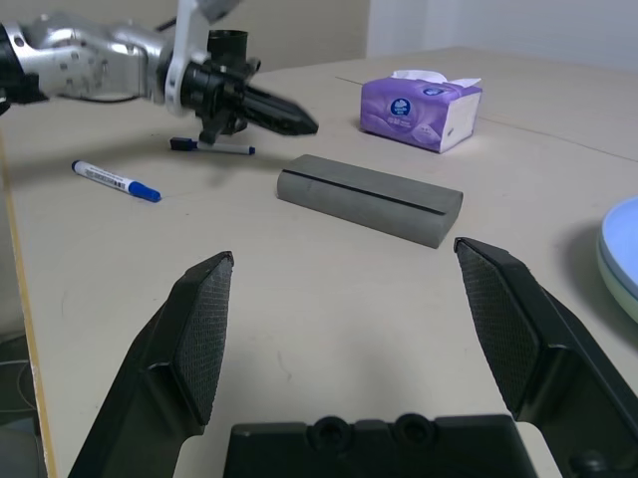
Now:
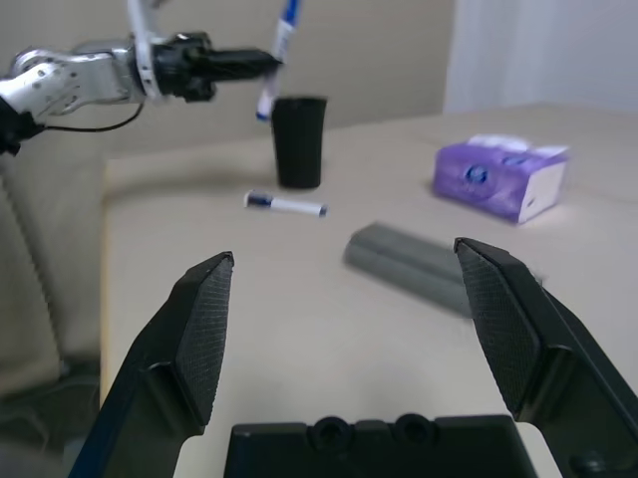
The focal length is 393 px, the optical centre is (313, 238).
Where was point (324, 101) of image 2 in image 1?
[245, 33]
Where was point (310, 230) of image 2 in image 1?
[239, 169]
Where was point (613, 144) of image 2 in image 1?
[519, 82]
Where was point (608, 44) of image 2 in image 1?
out of view
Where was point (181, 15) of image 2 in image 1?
out of view
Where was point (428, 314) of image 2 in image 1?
[361, 237]
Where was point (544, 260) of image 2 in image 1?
[464, 183]
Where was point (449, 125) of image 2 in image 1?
[371, 66]
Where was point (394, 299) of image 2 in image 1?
[328, 226]
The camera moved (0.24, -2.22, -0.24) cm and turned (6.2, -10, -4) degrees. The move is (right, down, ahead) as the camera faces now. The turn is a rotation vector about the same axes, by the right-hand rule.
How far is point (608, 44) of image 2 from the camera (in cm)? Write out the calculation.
Match in image 1: out of view, so can't triangulate
Depth by eye ≈ 97.8 cm
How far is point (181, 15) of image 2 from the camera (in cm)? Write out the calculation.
Match in image 1: out of view, so can't triangulate
Depth by eye ≈ 95.0 cm
